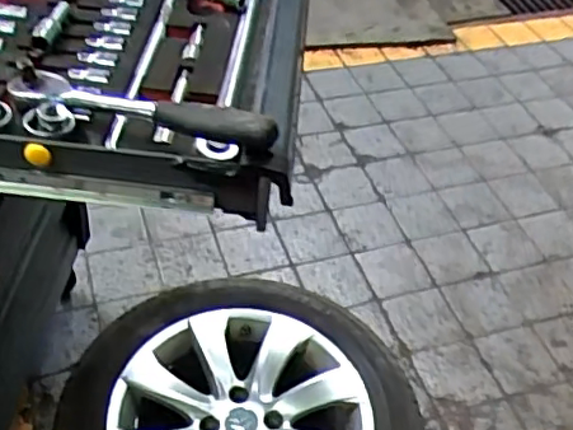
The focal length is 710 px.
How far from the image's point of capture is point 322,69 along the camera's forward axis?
2132 mm

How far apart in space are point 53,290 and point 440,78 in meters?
1.32

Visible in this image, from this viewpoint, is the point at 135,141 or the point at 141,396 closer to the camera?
the point at 135,141

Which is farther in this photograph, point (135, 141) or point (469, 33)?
point (469, 33)

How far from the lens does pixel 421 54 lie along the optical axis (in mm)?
2259

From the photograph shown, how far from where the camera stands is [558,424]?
1.42 metres

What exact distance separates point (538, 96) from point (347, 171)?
2.397ft

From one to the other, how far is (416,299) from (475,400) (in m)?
0.26

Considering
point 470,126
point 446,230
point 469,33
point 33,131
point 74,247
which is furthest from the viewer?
point 469,33

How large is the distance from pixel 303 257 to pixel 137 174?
3.676 ft

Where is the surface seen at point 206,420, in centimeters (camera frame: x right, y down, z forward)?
(-13.3, 34.1, 117.3)

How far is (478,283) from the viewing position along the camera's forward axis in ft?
5.44

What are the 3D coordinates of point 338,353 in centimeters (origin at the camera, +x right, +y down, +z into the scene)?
(9.2, 24.4, 125.6)

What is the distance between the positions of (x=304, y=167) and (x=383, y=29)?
0.73 m

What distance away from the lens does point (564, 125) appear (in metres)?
2.11

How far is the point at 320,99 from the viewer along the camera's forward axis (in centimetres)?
207.0

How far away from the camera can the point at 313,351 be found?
126.8 cm

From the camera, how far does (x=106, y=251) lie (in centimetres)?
161.4

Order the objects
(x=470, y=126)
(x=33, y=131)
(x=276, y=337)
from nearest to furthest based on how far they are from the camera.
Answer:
(x=33, y=131) < (x=276, y=337) < (x=470, y=126)

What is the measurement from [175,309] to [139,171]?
0.74 meters

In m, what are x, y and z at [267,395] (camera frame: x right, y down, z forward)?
(-0.033, 0.311, 1.224)

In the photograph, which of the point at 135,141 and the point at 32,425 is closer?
the point at 135,141

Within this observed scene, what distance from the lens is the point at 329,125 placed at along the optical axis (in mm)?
2011
